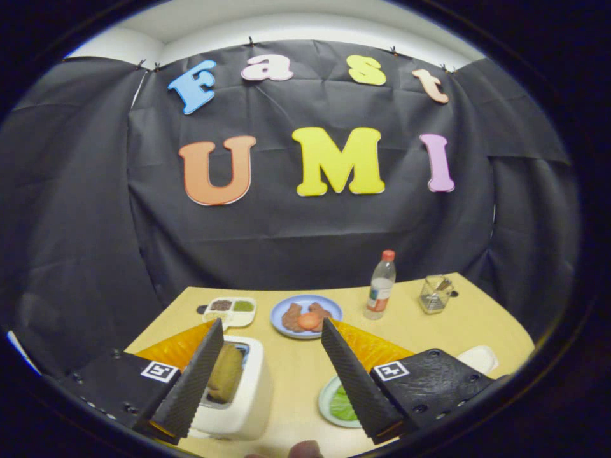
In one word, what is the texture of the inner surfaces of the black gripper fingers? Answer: Ridged
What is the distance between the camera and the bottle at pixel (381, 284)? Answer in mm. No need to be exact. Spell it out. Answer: five hundred twelve millimetres
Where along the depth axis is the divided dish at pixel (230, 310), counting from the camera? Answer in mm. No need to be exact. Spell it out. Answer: five hundred sixty-seven millimetres
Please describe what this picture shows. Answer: A two-fingered gripper is positioned over a light wooden table holding dishes of food, a bottle, a glass and a white toaster-like appliance, with colourful letters displayed on a dark cloth behind it.
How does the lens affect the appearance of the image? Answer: The view is a wide, fisheye-like one with dark, rounded edges.
